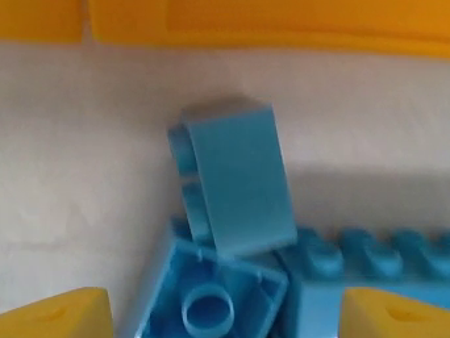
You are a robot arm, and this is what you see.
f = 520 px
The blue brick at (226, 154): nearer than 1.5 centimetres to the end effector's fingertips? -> no
